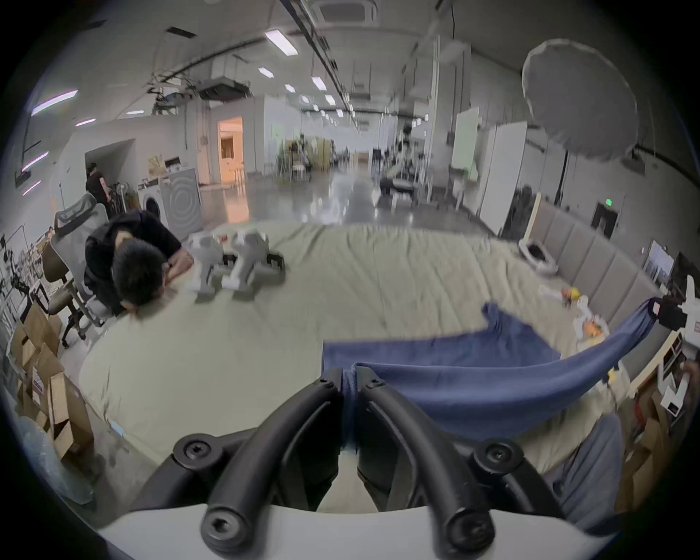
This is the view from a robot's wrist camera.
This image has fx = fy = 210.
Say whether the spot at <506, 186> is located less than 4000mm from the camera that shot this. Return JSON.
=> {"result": true}
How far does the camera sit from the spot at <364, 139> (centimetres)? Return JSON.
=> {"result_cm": 581.1}
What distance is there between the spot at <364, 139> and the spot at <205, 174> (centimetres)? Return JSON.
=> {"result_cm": 543.4}
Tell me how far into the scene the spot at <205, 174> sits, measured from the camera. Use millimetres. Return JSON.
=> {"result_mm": 5171}
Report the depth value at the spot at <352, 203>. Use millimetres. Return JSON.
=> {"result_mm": 3448}
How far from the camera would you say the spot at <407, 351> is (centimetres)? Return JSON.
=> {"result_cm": 43.3}
